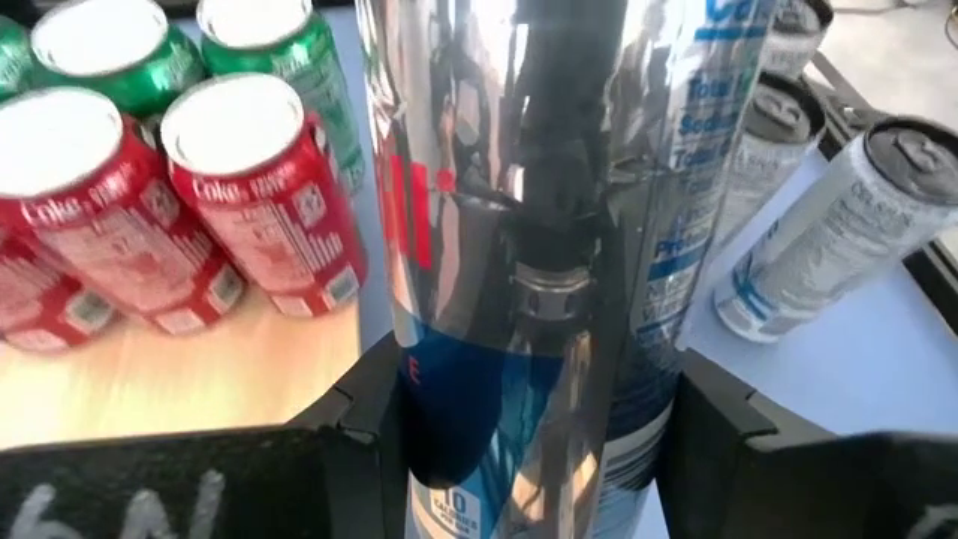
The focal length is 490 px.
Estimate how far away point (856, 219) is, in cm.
22.9
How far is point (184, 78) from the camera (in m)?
0.224
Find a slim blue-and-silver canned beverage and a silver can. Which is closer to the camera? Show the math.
Slim blue-and-silver canned beverage: pixel (557, 107), depth ≈ 5.4 cm
Silver can: pixel (783, 126), depth ≈ 22.9 cm
Compare the depths: 5.4 < 22.9
Closer: slim blue-and-silver canned beverage
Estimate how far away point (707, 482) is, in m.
0.077
